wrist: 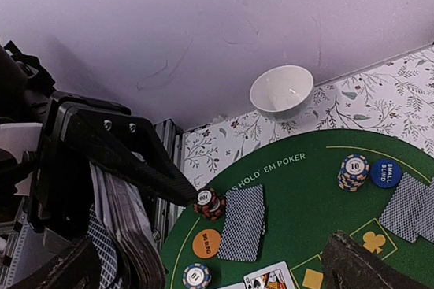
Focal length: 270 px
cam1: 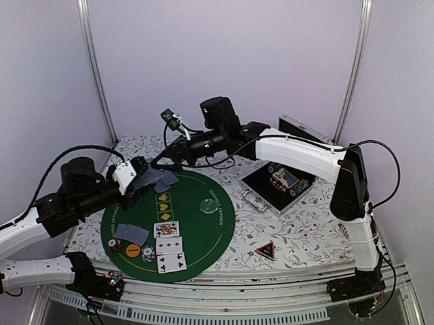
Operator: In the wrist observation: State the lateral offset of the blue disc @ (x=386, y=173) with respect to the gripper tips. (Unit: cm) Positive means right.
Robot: +25.5
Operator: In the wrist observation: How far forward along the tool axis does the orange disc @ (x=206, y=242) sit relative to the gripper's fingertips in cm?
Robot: 19.6
